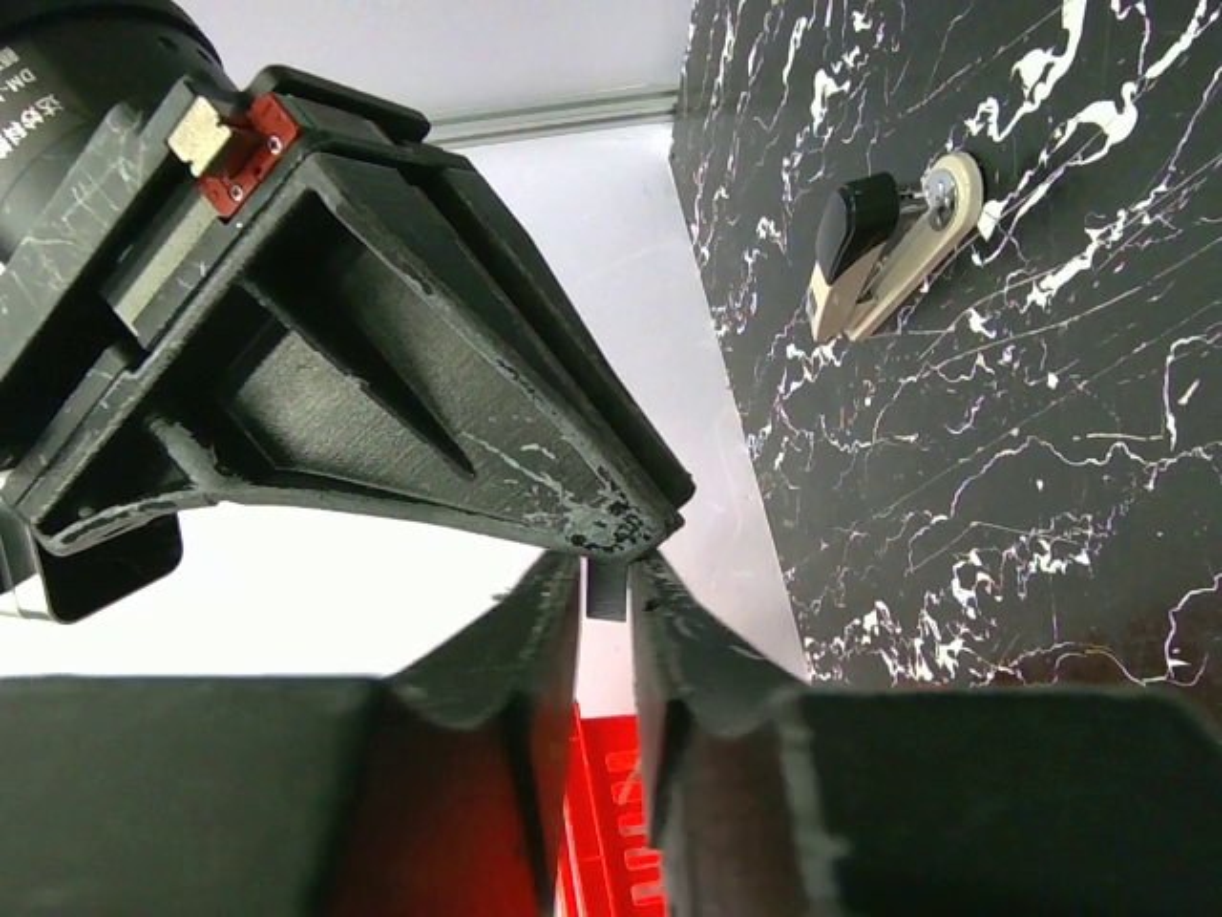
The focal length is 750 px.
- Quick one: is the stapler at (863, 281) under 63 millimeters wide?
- nope
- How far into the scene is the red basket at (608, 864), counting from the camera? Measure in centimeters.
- approx. 35.3 centimeters
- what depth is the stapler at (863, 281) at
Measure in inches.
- approx. 15.6 inches
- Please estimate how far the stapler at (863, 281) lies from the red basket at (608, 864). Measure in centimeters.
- approx. 32.1 centimeters
